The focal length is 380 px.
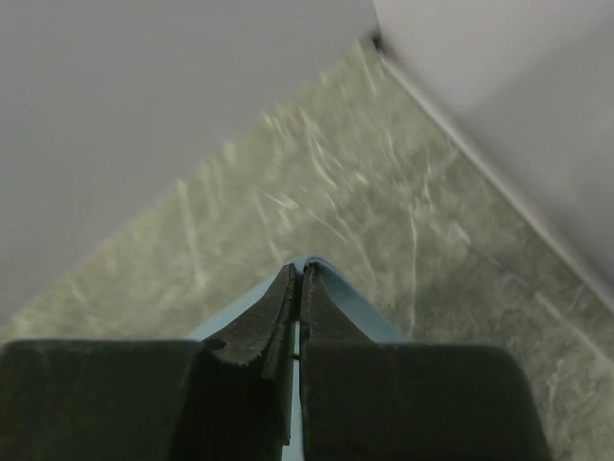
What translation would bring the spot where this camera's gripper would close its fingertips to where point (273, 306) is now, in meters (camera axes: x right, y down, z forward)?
(-0.006, 0.002, -0.049)

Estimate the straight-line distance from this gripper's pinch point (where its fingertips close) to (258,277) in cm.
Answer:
34.7

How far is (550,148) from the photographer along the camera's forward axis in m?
0.329

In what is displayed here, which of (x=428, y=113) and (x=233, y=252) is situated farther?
(x=233, y=252)

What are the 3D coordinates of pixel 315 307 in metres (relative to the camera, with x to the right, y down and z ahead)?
(0.000, 0.021, 0.099)

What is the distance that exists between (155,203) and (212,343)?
21.56 inches

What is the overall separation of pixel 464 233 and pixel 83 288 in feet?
1.820

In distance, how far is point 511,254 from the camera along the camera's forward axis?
0.398m

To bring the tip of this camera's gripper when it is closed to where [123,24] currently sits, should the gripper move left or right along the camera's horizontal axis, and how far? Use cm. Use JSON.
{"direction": "left", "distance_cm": 17.8}

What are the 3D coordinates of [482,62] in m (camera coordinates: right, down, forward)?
(0.153, -0.152, 0.343)

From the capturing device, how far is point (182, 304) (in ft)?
1.683

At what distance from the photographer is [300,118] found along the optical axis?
52.5 cm

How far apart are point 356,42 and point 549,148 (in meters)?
0.310

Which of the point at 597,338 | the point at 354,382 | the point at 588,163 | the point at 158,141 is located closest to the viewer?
the point at 354,382

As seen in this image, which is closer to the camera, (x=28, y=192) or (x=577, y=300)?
(x=577, y=300)

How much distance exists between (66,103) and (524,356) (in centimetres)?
53.4

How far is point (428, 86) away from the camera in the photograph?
1.557 ft

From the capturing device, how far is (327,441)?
0.029 metres

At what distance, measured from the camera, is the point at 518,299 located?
0.385 metres

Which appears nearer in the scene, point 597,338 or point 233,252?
point 597,338

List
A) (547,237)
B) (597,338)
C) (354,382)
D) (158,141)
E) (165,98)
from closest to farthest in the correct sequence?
(354,382), (597,338), (547,237), (165,98), (158,141)

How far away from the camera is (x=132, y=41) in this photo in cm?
37.5

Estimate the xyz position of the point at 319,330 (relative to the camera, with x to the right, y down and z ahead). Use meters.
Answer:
(0.001, 0.023, 0.084)

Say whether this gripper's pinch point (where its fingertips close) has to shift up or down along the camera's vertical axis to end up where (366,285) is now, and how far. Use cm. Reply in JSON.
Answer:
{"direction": "down", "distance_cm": 4.8}

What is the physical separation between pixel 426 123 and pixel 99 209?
461 mm

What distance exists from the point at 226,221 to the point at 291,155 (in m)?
0.127

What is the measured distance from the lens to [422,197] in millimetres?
443
